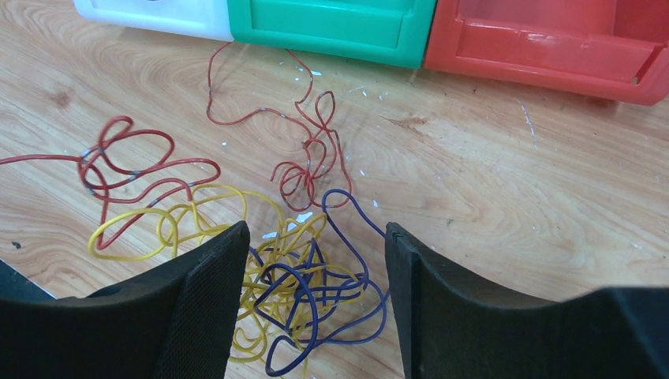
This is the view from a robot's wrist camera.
The horizontal offset in the image from the tool tip to the red bin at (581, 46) is 131 mm to the right.
Along the tool axis, the red bin sits beyond the tool tip by 81 mm.
